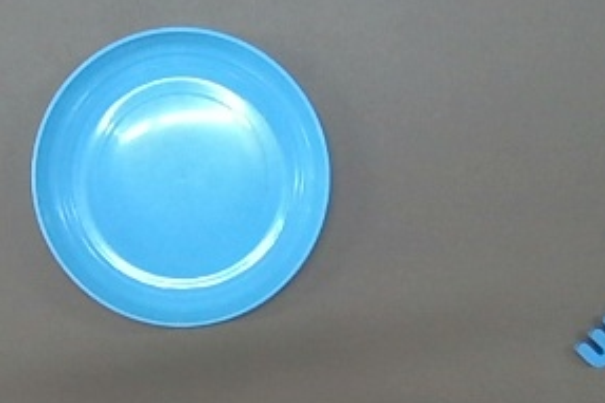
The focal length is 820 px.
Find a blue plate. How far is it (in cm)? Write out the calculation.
Pixel: (182, 157)
Endpoints: (75, 71), (286, 282)
Span in pixels = sqrt((286 - 75)**2 + (282 - 71)**2) = 298 px
True span ~ 19.7 cm
Distance from the camera = focal length * true span / span in pixels = 820 * 19.7 / 298 = 54.2 cm
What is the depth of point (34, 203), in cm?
54.1
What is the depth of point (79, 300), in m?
0.57
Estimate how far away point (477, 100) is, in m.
0.55
